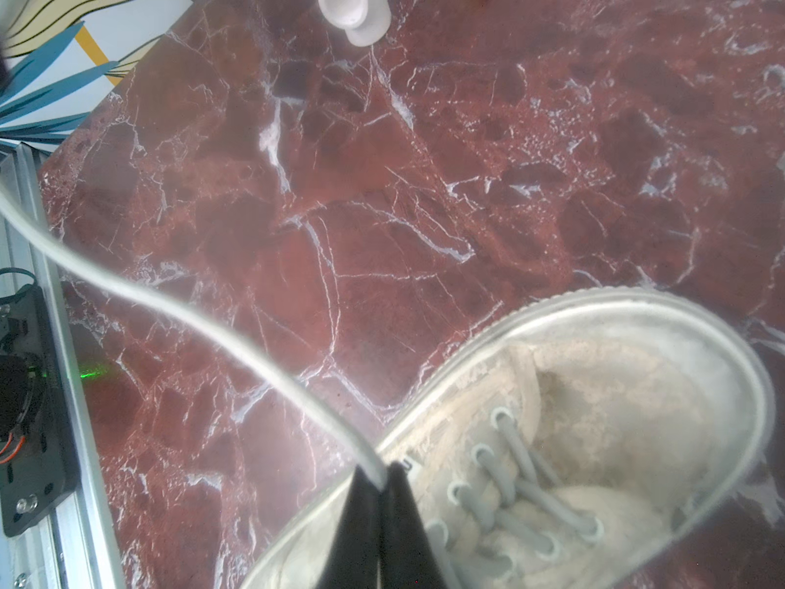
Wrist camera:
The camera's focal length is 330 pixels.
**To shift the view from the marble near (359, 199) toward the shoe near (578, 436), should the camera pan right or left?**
Right

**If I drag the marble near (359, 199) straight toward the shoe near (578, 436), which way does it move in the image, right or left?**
Right

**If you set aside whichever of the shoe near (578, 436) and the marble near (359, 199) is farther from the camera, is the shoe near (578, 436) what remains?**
Yes

